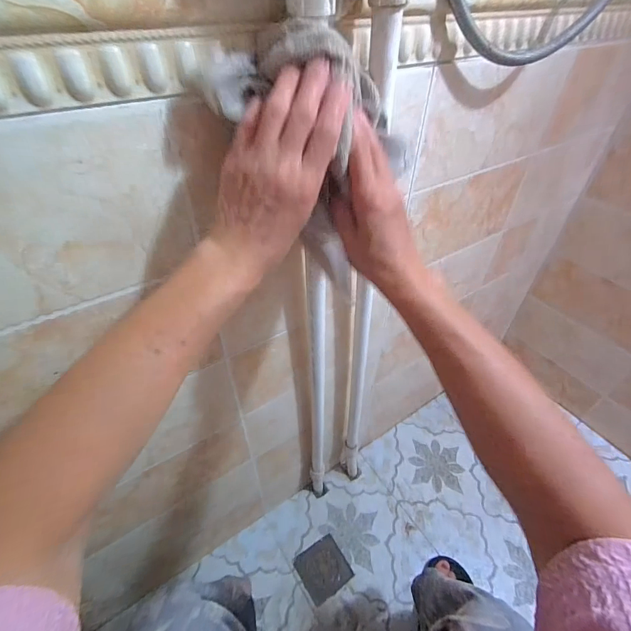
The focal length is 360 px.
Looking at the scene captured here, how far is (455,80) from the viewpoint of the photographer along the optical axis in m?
0.42

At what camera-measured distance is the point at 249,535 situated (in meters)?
0.82

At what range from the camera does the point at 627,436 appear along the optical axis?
946 mm

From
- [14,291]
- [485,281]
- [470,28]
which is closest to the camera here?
[14,291]

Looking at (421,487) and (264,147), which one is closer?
(264,147)

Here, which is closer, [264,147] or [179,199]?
[264,147]

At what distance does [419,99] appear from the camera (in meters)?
0.41

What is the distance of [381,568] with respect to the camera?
0.78 metres

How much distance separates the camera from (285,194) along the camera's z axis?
267 millimetres

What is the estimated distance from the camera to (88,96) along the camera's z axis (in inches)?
9.71

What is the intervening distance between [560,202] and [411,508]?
30.78 inches

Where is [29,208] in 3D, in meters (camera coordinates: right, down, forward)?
(-0.209, -0.078, 0.262)

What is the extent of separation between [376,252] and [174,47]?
21.3cm

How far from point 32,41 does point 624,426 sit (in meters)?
1.31

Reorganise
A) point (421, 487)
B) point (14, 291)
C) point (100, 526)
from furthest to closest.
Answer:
1. point (421, 487)
2. point (100, 526)
3. point (14, 291)

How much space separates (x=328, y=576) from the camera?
76.5cm

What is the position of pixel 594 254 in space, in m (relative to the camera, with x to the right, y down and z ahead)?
(0.645, -0.141, 0.828)

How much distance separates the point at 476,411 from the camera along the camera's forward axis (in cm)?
29.0

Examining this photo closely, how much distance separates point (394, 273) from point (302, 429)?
0.48 meters

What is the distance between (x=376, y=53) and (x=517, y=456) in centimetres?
34.8

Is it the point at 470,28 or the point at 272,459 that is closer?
the point at 470,28

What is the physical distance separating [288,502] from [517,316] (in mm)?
821

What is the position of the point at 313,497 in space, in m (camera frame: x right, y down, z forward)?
(-0.004, 0.447, 0.879)
